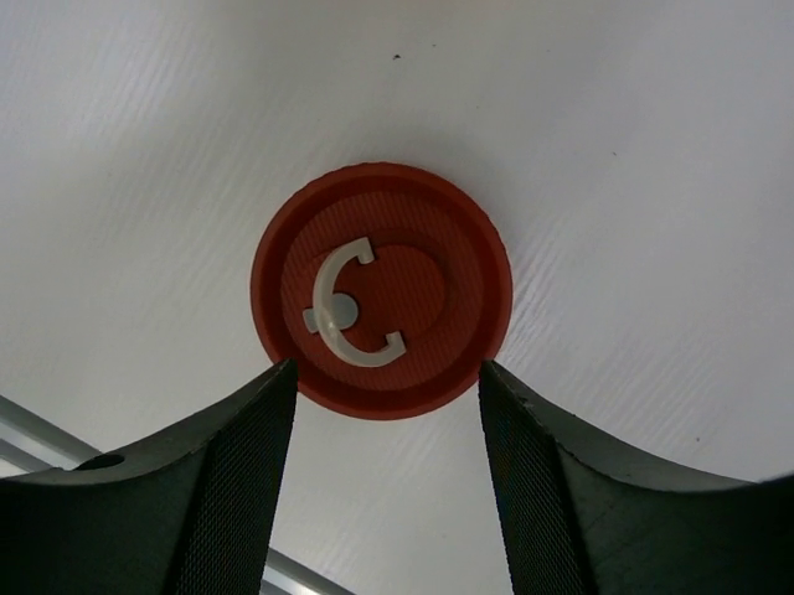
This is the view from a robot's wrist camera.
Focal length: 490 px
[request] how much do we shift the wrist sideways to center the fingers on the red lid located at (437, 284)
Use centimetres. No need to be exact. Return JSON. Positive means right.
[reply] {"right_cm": 2}
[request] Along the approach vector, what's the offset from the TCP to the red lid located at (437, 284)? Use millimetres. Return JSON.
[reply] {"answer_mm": 61}
